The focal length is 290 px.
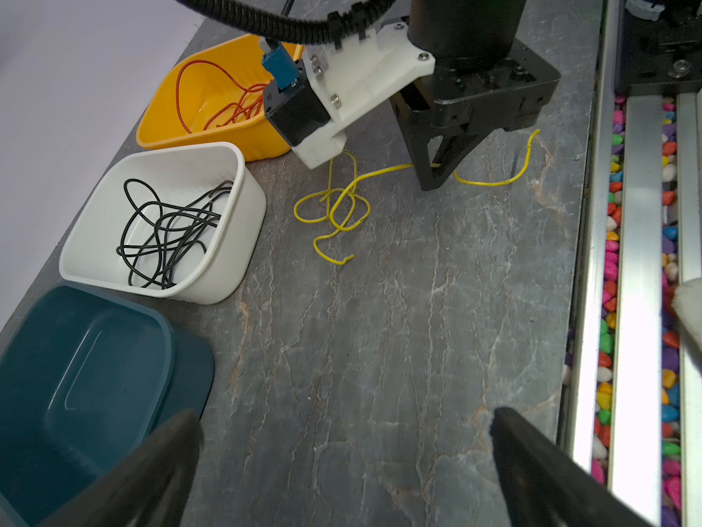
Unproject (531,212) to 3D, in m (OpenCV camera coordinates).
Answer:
(0.144, -0.038, 0.244)

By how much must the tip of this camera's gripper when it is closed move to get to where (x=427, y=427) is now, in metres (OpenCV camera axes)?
(0.058, 0.057, 0.116)

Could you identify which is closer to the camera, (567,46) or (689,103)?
(689,103)

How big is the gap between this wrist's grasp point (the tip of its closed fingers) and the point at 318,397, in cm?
15.8

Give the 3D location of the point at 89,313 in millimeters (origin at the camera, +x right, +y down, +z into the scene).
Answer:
(-322, 58, 352)

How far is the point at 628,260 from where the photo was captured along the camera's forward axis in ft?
0.701

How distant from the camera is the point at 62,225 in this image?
0.510 m

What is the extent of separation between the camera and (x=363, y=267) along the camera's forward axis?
10.78 inches

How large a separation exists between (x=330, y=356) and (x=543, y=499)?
190 mm

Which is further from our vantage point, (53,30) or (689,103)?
(53,30)

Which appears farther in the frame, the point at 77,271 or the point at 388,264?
the point at 77,271

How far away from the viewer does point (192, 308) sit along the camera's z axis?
32.5 centimetres

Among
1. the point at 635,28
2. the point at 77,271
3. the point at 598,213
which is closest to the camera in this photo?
the point at 598,213

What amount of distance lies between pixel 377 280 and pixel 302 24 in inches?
7.06

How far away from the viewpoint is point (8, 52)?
1.400 feet

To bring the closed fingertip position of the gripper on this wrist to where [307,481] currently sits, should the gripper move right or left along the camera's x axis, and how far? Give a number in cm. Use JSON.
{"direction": "left", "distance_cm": 2.8}

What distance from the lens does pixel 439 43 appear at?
0.493 ft

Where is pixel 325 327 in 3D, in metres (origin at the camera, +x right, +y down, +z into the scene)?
(-0.023, 0.053, 0.263)

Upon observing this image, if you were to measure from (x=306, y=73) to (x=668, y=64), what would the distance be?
297mm

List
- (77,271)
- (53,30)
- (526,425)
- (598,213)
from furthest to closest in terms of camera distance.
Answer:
1. (53,30)
2. (77,271)
3. (598,213)
4. (526,425)

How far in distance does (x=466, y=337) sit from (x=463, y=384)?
31 millimetres

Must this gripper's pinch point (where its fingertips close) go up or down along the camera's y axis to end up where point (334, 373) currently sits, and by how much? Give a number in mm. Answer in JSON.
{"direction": "down", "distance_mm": 35}

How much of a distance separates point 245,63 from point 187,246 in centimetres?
26.1

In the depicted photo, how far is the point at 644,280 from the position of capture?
0.206 m

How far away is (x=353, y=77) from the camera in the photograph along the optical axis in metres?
0.166

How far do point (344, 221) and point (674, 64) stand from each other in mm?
288

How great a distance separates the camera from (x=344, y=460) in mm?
219
